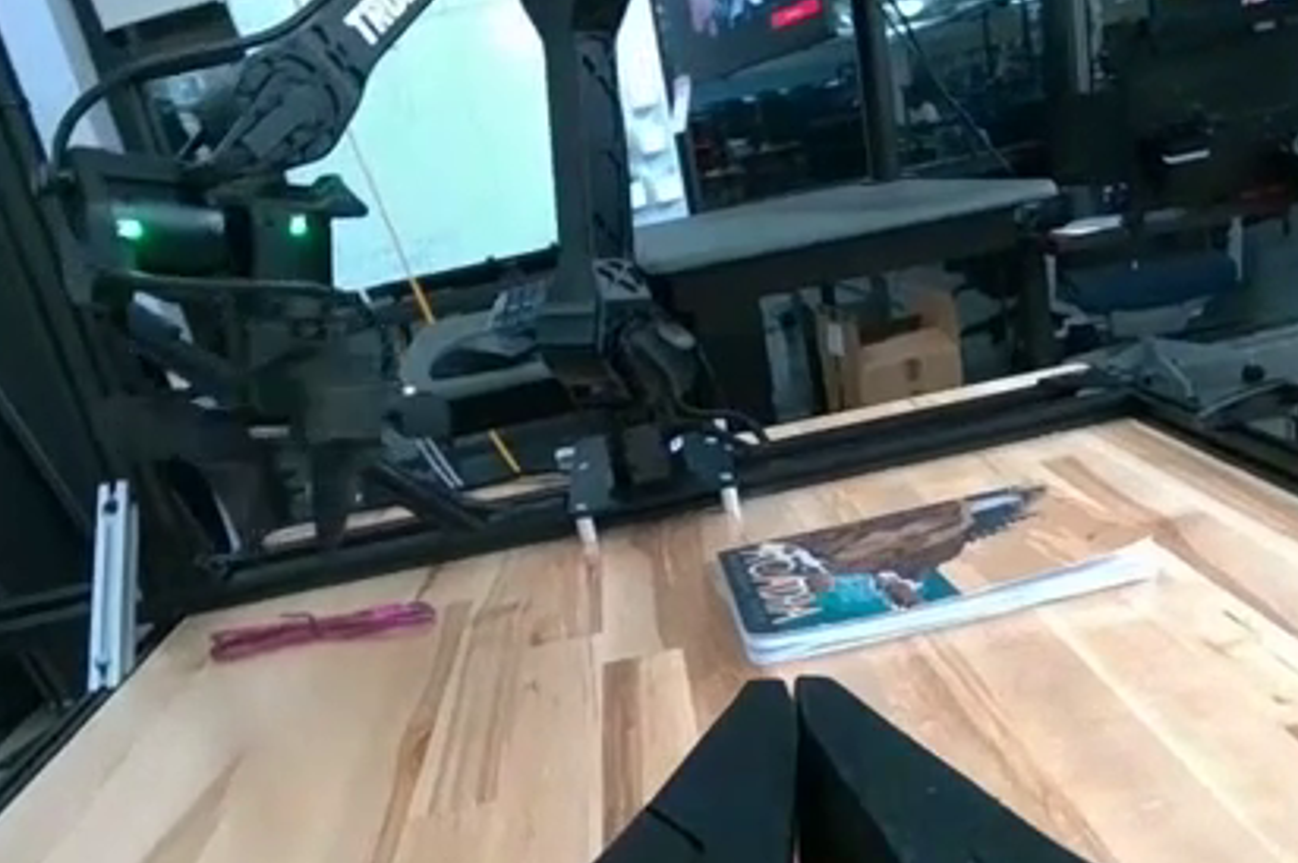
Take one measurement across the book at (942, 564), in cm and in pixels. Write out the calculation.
True span ~ 23.0 cm
Edges: (736, 611), (1126, 523)
Span in the image = sqrt((1126 - 736)**2 + (611 - 523)**2) = 400 px
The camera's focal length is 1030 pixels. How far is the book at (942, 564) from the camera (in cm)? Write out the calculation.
Distance = focal length * true span / span in the image = 1030 * 23.0 / 400 = 59.2 cm
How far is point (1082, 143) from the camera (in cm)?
240.9
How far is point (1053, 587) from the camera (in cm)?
51.8
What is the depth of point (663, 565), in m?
0.66
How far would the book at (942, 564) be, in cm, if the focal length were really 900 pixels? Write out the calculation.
Distance = focal length * true span / span in the image = 900 * 23.0 / 400 = 51.8 cm
